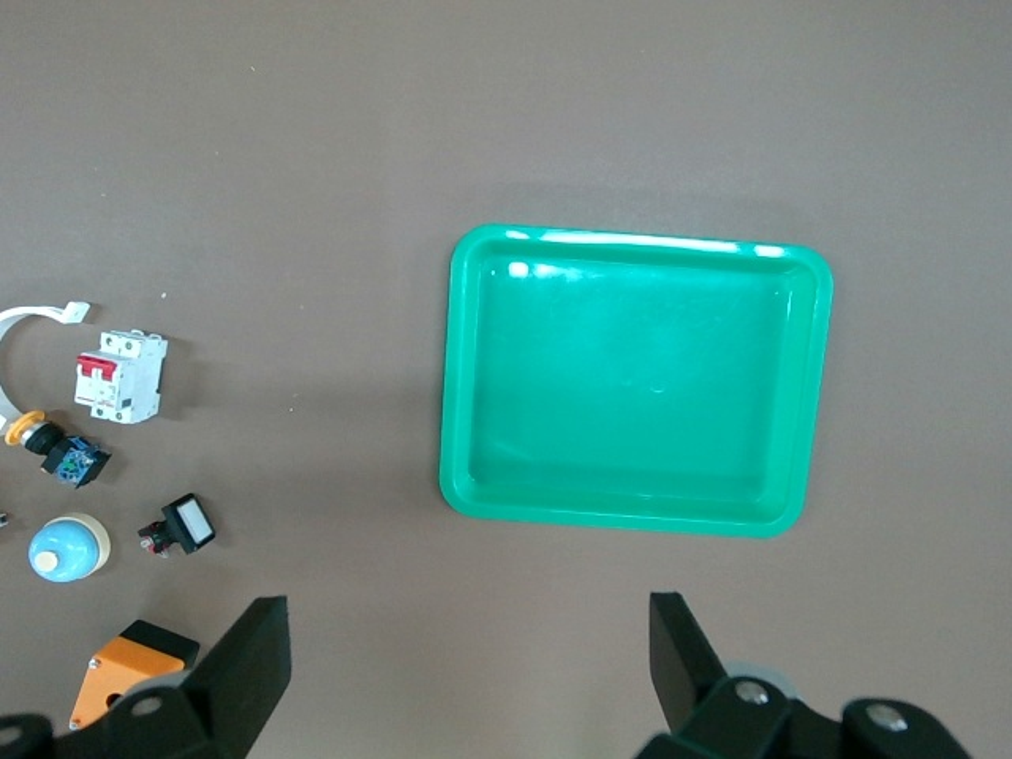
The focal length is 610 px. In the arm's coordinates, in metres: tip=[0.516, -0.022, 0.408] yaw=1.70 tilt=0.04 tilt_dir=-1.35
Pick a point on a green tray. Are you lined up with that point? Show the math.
Green tray: pixel (634, 375)
Spot straight below the gripper: (512, 393)
Error right in the image ≈ 0.113 m
Error up in the image ≈ 0.016 m
Image right, in the arm's axes = (cos(yaw), sin(yaw)) = (cos(1.70), sin(1.70)) = (-0.129, 0.992)
Image up, in the arm's axes = (-sin(yaw), cos(yaw)) = (-0.992, -0.129)
Move = error right × image right + error up × image up = 0.113 × (-0.129, 0.992) + 0.016 × (-0.992, -0.129) = (-0.030, 0.110) m
Goal = tip + move = (0.516, -0.022) + (-0.030, 0.110) = (0.486, 0.088) m
Length of the move = √((-0.030)² + 0.110²) = 0.114 m
Lined up (within 0.02 m)? 0.114 ≥ 0.02, so no
